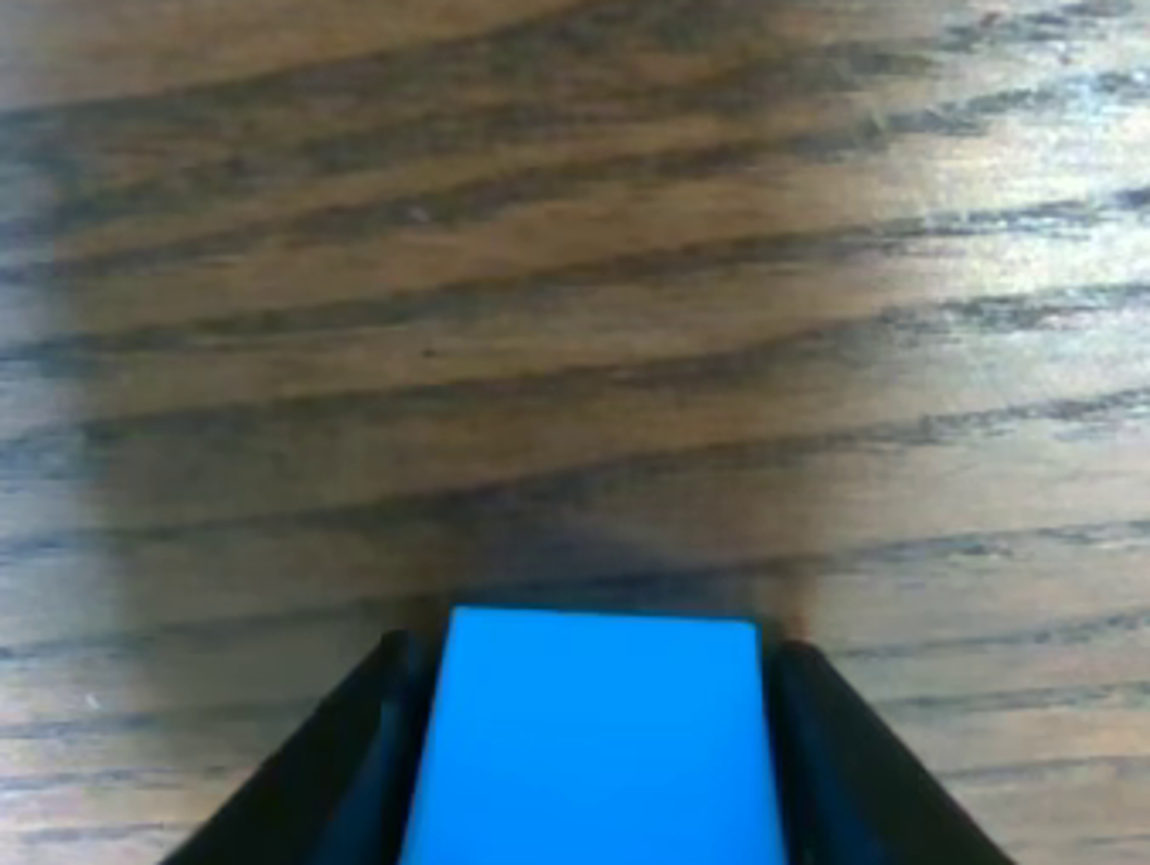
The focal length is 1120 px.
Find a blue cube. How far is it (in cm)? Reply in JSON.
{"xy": [593, 849], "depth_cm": 7.4}
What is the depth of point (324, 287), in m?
0.080
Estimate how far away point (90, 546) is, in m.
0.090
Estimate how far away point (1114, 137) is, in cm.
7.4
